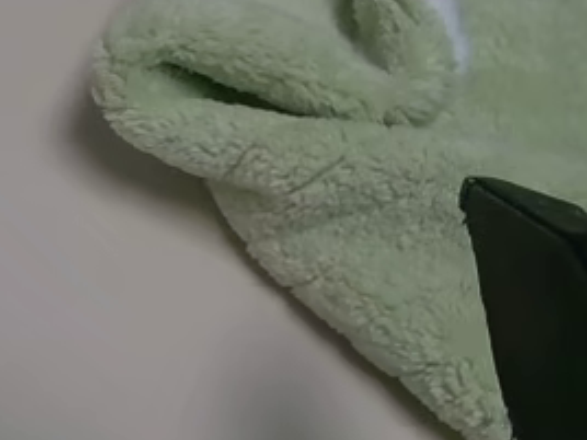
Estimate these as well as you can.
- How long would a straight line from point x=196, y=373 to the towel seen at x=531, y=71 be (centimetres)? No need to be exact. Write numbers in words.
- thirteen centimetres
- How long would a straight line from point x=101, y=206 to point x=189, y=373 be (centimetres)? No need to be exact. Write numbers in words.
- four centimetres
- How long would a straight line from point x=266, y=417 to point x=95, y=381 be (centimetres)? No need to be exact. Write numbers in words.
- four centimetres
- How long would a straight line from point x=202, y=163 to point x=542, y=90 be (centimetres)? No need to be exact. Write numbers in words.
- ten centimetres
